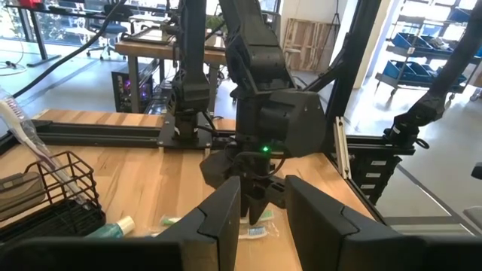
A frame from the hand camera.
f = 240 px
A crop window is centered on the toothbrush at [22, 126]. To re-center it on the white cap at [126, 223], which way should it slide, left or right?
right

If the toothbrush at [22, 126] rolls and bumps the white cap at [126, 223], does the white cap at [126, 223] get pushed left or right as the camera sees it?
right

